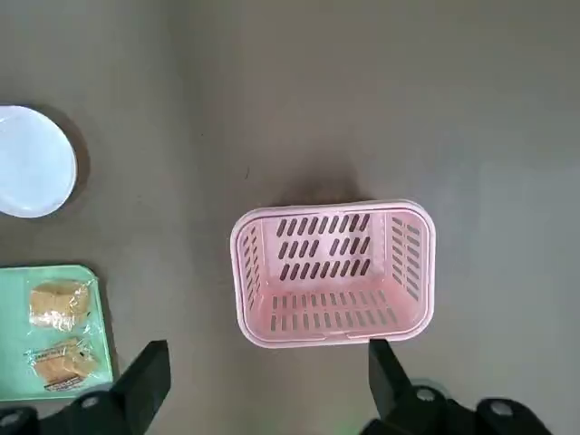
Along the camera's viewing axis, the basket at <331, 273> is 62.5 cm out.
The difference in camera distance, pixel <124, 85> minus pixel <381, 410>, is 44.1 cm.
Pixel <134, 179> lies at roughly 59.8 cm from the camera.
The distance from the camera to pixel <60, 67> is 56.1 cm.
From where the picture was taken, pixel <523, 314> is about 64.1 cm away.
The range from the camera to pixel <545, 246> is 61.5 cm.
The depth of pixel <81, 237> is 62.0 cm.
